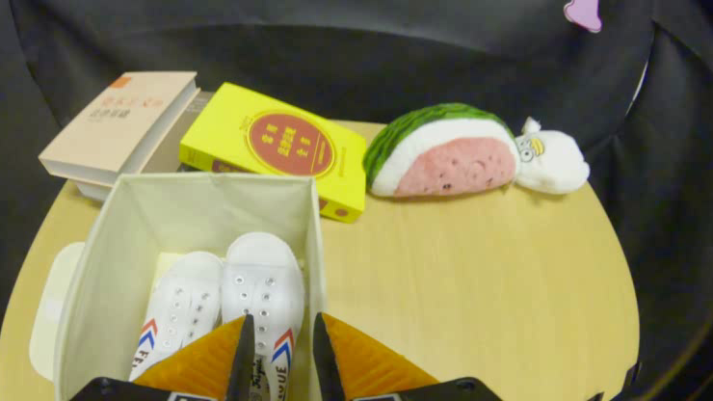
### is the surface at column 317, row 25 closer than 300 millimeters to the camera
No

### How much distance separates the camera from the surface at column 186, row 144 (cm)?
35.7 centimeters

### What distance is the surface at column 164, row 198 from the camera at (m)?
0.265 meters

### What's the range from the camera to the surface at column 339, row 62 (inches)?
22.4 inches

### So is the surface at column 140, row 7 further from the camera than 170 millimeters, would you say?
Yes

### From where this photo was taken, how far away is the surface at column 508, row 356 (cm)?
34.0 centimeters

